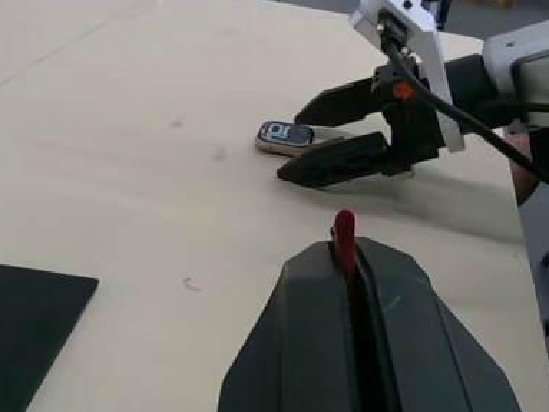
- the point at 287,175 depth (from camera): 14.1 inches
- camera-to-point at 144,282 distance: 10.8 inches
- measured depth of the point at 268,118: 17.1 inches
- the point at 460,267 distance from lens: 12.1 inches
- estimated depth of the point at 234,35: 22.9 inches
